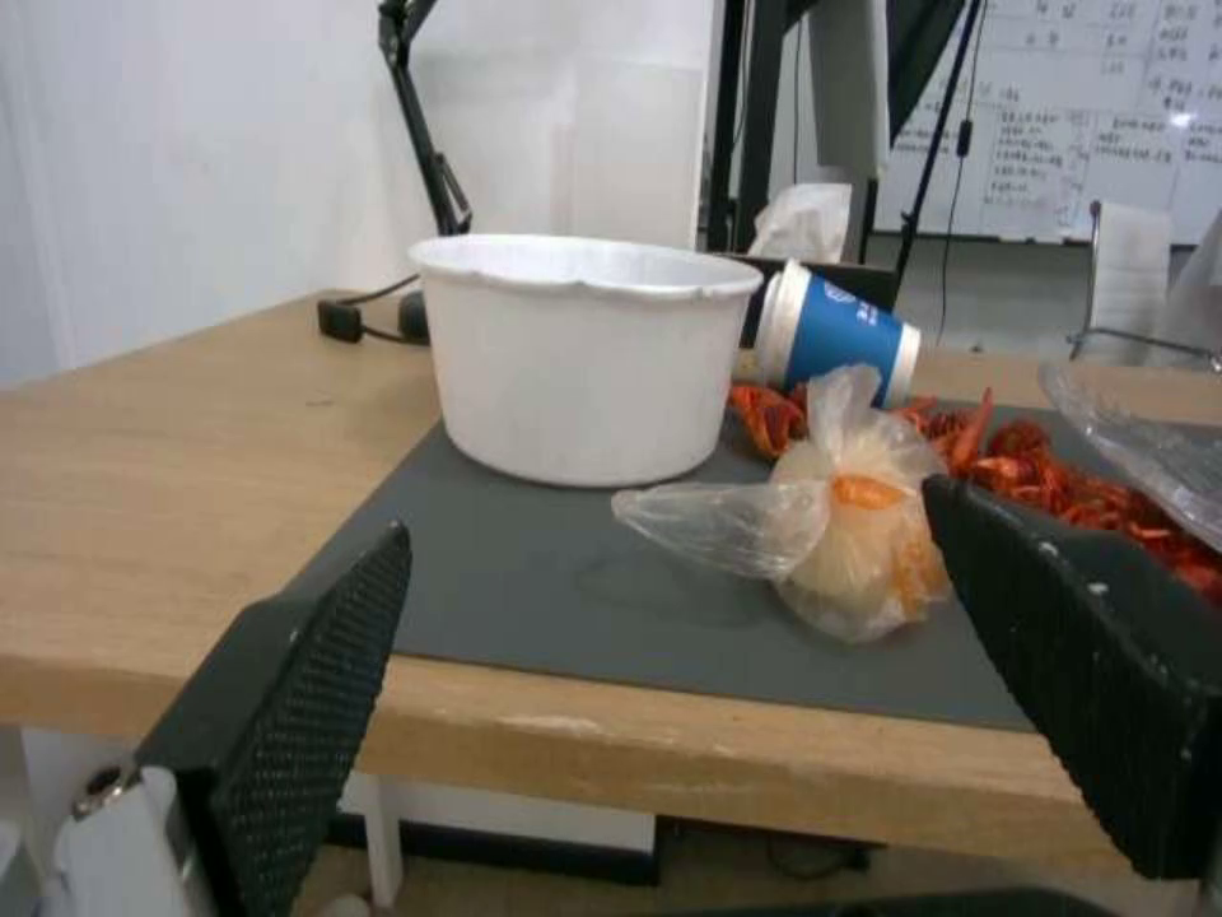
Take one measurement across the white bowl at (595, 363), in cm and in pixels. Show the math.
True size ≈ 18.3 cm
Opposite edges: (432, 346), (729, 378)
Apparent size = √((729 − 432)² + (378 − 346)²) = 299 px
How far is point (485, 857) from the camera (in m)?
1.083
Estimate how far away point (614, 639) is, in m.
0.253
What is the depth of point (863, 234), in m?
2.424
